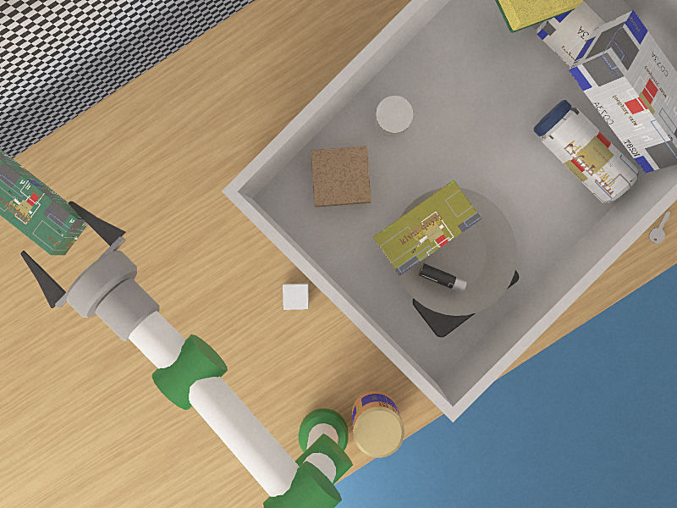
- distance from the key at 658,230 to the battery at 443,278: 32.5 cm.
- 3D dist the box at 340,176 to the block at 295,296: 17.8 cm.
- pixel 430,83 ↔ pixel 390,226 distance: 25.5 cm.
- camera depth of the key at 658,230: 115.1 cm.
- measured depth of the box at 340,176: 111.7 cm.
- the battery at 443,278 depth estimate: 110.1 cm.
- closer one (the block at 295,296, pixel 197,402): Pixel 197,402.
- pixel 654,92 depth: 100.9 cm.
